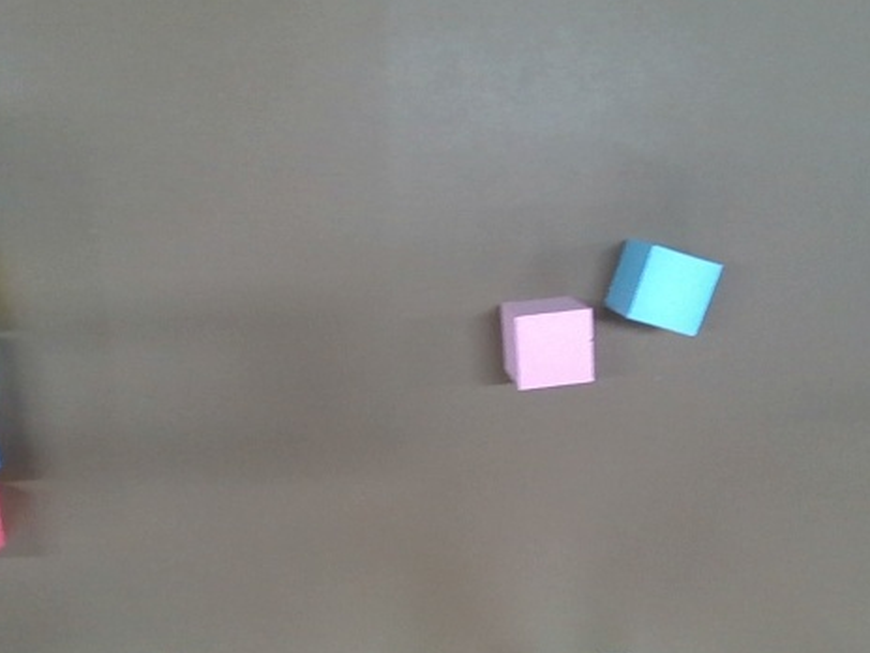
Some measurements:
[INFO] the pink block at (546, 333) breadth (millimetres): 72
[INFO] Distance (the pink block at (546, 333), the light blue block at (662, 286)) (millimetres): 99
[INFO] the pink block at (546, 333) depth estimate (millimetres): 570
[INFO] the light blue block at (662, 286) measured width (millimetres): 78
